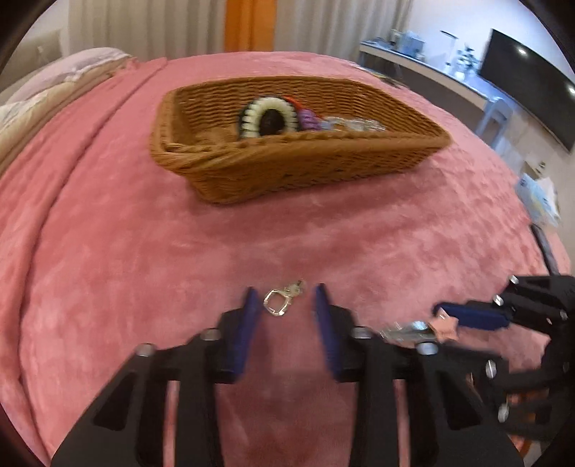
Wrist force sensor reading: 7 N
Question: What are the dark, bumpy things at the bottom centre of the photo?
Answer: The robot's gripper fingers

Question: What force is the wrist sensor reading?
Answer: The wrist force sensor reads 7 N.

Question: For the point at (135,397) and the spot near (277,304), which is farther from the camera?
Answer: the spot near (277,304)

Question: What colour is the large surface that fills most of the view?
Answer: Pink

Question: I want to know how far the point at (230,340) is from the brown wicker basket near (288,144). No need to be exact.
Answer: 10 centimetres

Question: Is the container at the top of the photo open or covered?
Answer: It is open at the top.

